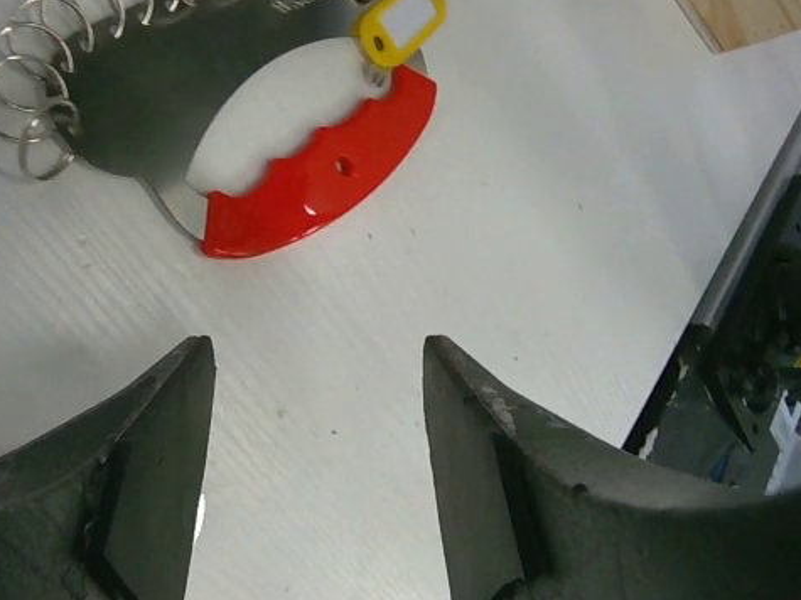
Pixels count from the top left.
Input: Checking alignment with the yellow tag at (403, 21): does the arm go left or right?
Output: right
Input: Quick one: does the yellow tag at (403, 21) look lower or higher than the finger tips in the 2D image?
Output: higher
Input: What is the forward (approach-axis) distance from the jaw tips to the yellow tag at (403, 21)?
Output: ~14.7 centimetres
